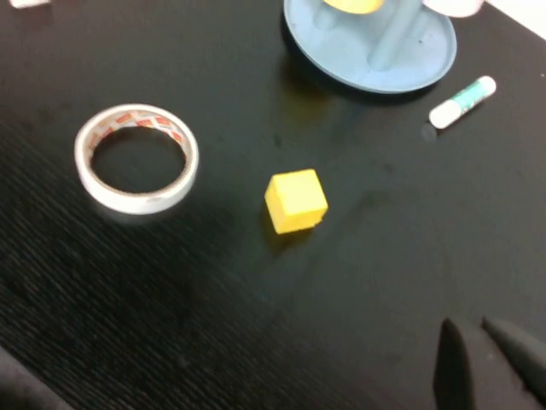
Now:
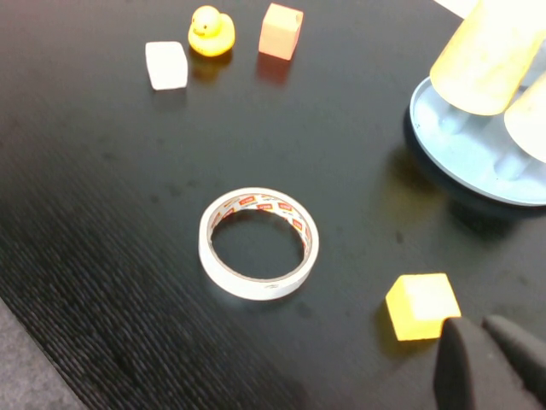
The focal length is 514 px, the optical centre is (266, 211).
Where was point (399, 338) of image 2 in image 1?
[278, 232]
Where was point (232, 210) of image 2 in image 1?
[110, 129]
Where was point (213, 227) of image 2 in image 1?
[92, 148]
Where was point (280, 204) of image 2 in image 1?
[157, 119]
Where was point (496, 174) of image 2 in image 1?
[368, 66]
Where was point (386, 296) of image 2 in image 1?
[264, 196]
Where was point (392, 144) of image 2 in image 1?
[270, 46]
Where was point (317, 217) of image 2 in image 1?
[196, 128]
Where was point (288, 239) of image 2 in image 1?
[172, 152]
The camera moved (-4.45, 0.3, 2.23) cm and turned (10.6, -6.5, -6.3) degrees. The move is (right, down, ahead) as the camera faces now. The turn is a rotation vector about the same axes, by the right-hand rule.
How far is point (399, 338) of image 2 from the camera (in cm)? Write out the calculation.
In image 1: (278, 232)
Lens distortion: small
Corrected for the turn = (278, 232) rotated by (-10.6, 6.5, 6.3) degrees = (330, 334)
Parallax in x = 330 - 399 = -69 px
Pixels from centre = 330 - 266 = 64 px
Depth = (focal length · move right - pixels from centre · move ahead) / parallax = (514 · (-4.45) - 64 · 2.23) / (-69) = (-2287.3 - 142.72) / (-69) = -2430.02 / (-69) = 35.2 cm
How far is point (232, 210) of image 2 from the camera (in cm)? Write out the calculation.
In image 1: (110, 129)
Lens distortion: small
Corrected for the turn = (110, 129) rotated by (-10.6, 6.5, 6.3) degrees = (178, 213)
Parallax in x = 178 - 232 = -54 px
Pixels from centre = 178 - 266 = -88 px
Depth = (focal length · move right - pixels from centre · move ahead) / parallax = (514 · (-4.45) - (-88) · 2.23) / (-54) = (-2287.3 - (-196.24)) / (-54) = -2091.06 / (-54) = 38.7 cm
